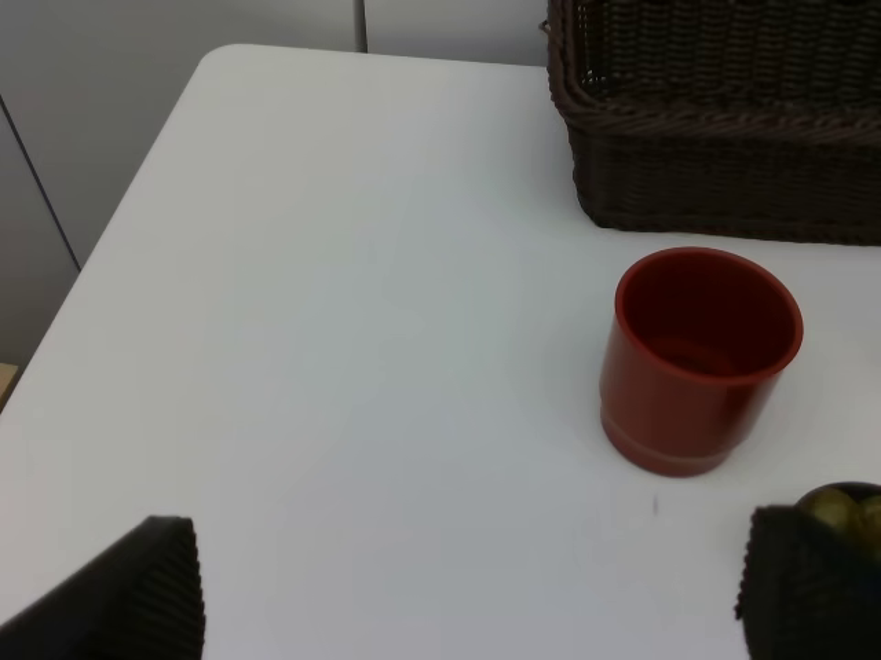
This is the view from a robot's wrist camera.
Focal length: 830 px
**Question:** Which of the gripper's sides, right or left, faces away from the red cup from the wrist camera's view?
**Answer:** left

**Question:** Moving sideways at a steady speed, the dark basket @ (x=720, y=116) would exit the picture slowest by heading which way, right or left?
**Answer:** left

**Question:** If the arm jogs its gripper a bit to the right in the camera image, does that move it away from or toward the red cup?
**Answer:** toward

